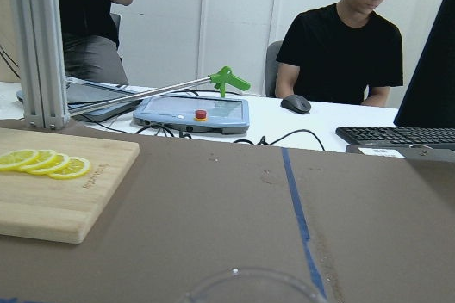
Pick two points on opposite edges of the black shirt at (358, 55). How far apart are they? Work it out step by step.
True size ≈ 49.0 cm
Edges: (281, 48), (402, 59)
Size in pixels = √((402 − 281)² + (59 − 48)²) = 121 px
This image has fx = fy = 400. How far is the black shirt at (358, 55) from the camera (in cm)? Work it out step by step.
Depth = focal length × true size / size in pixels = 400 × 49.0 / 121 = 162.0 cm
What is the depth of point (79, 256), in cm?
39.4
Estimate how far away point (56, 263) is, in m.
0.381
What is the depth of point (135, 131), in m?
0.977
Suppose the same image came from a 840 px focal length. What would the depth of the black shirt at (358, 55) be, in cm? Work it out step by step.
Depth = focal length × true size / size in pixels = 840 × 49.0 / 121 = 340.2 cm
